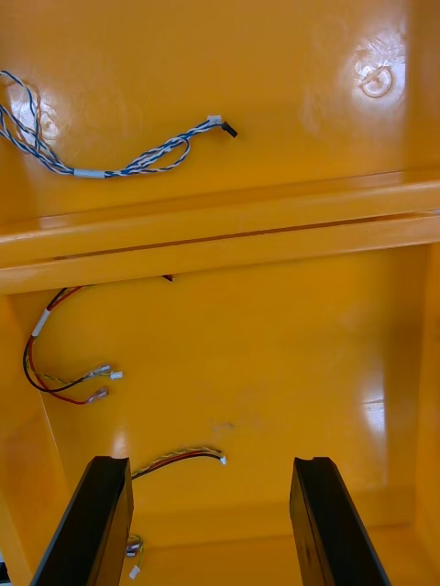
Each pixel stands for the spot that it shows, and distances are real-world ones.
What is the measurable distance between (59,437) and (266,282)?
0.687ft

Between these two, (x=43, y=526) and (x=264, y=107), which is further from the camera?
(x=43, y=526)

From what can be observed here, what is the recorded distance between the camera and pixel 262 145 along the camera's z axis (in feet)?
0.763

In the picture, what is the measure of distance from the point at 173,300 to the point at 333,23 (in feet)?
0.657

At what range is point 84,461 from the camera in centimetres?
30.1

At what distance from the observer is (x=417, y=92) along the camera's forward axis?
0.225 m

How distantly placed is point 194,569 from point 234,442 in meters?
0.125

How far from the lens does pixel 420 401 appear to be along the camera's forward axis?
0.289 metres

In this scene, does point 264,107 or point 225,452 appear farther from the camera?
point 225,452

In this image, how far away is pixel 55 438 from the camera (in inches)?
11.58

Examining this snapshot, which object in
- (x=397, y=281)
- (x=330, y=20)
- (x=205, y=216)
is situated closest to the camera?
(x=205, y=216)

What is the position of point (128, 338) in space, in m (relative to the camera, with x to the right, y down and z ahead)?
(-0.062, 0.034, 0.270)

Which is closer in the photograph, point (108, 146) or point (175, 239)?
point (175, 239)

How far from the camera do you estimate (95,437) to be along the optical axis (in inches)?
11.60

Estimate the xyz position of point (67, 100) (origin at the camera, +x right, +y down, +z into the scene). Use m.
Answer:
(-0.090, -0.120, 0.223)

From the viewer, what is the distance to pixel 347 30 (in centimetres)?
21.4

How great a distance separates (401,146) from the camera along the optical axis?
234 mm

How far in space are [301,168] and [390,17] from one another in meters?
0.098

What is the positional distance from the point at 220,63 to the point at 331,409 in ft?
0.857

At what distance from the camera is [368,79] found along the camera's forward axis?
222 millimetres

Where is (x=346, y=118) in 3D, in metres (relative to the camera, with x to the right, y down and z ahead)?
(0.085, -0.111, 0.228)

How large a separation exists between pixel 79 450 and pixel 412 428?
276 millimetres

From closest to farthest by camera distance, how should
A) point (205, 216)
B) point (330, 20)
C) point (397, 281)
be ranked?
point (205, 216)
point (330, 20)
point (397, 281)
